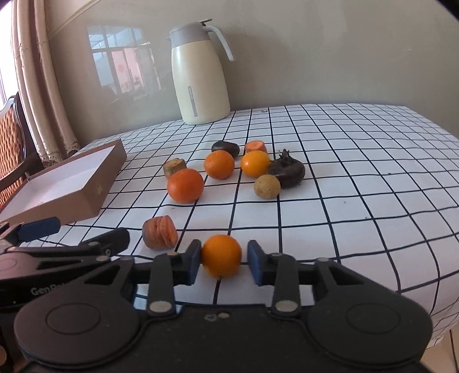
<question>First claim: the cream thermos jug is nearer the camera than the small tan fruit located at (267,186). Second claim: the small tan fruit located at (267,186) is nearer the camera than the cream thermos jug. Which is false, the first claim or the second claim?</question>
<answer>the first claim</answer>
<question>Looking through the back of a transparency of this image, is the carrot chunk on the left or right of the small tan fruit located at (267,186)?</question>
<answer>right</answer>
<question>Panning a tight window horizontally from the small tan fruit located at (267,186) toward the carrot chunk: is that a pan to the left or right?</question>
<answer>left</answer>
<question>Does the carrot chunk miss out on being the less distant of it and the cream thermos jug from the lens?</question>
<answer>no</answer>
